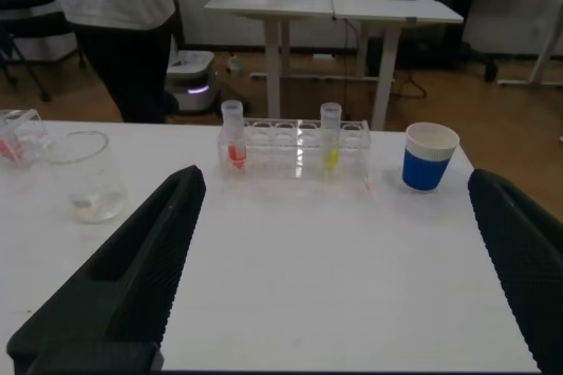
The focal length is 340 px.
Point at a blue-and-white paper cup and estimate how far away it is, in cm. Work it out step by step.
Location: (432, 143)
Endpoints: (408, 184), (438, 125)
Apparent size = √((438 - 408)² + (184 - 125)²) = 66 px
Physical size ≈ 10.4 cm
Distance = focal length × physical size / apparent size = 340 × 10.4 / 66 = 53.6 cm
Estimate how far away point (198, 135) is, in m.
0.671
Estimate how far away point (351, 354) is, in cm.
34.7
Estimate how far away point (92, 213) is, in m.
0.473
